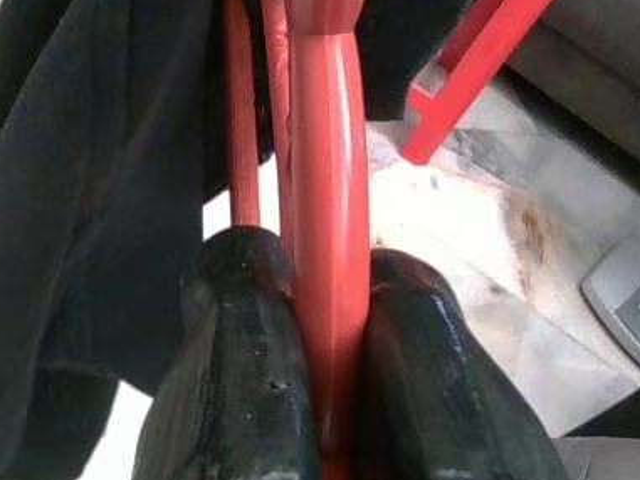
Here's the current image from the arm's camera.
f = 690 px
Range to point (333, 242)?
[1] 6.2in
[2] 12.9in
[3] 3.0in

3

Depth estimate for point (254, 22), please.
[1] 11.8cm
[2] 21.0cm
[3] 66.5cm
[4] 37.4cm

1

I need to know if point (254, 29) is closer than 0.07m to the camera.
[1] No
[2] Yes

1

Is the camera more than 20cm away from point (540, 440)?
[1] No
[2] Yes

1

